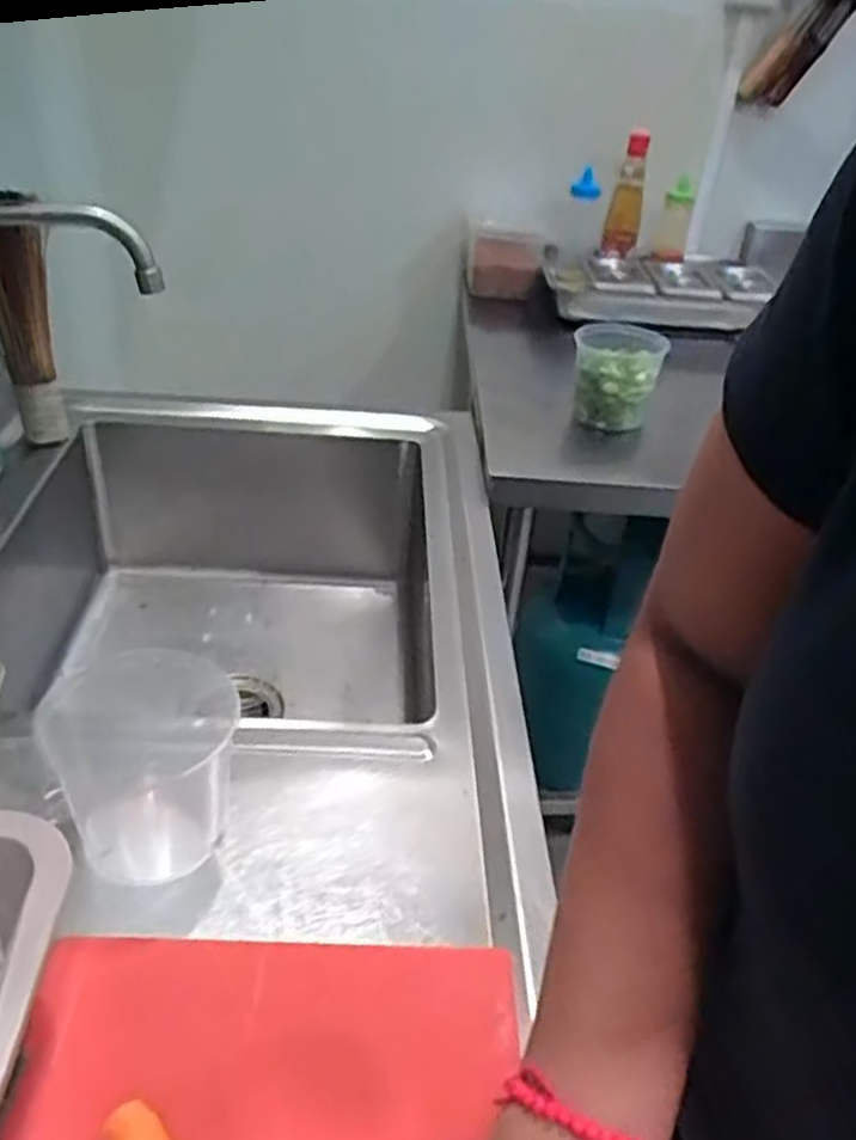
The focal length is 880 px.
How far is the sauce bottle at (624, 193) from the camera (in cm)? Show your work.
Edge pixels: (641, 128), (616, 256)
Physical span ≈ 21.4 cm
Span in the image = √((641 - 616)² + (256 - 128)²) = 130 px
Distance from the camera = focal length × physical span / span in the image = 880 × 21.4 / 130 = 144.9 cm
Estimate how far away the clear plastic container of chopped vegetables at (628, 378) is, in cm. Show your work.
Edge pixels: (619, 323), (619, 434)
Physical span ≈ 13.9 cm
Span in the image = 434 - 323 = 111 px
Distance from the camera = focal length × physical span / span in the image = 880 × 13.9 / 111 = 110.2 cm
